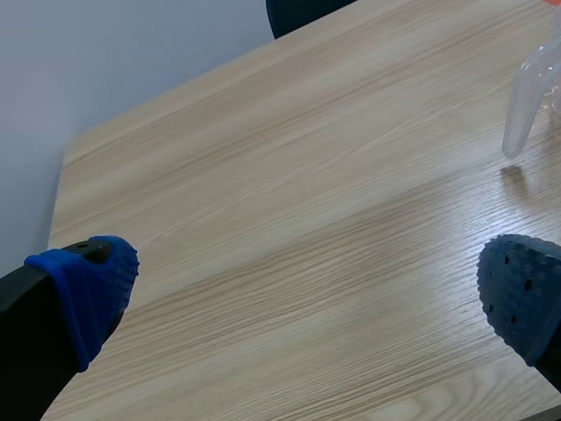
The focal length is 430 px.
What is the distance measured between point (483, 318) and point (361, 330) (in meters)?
0.083

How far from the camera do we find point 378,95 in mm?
492

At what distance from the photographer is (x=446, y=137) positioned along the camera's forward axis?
16.30 inches

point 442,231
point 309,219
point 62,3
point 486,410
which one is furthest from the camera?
point 62,3

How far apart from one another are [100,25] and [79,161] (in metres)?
0.226

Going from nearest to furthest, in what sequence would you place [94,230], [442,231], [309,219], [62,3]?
[442,231], [309,219], [94,230], [62,3]

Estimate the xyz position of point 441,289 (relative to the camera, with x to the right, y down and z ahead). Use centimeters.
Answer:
(11.8, 5.8, 31.4)

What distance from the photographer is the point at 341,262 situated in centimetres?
35.8

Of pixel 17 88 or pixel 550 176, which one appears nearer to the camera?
pixel 550 176

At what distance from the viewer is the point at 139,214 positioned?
1.613 feet

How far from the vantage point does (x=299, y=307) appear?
0.343 meters

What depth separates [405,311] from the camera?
1.022ft

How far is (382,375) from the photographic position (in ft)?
0.939

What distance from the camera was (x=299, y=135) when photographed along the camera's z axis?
19.32 inches

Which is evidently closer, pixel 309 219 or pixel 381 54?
pixel 309 219

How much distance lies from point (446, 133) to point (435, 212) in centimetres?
9.8

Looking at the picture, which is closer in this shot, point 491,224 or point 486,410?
point 486,410

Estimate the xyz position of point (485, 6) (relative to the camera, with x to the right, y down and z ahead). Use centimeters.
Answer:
(24.8, -24.8, 53.9)

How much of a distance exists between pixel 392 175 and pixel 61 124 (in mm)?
514

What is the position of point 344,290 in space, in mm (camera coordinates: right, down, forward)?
(51, 64, 340)

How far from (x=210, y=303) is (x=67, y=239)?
0.237m

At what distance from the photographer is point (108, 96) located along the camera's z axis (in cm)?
72.3
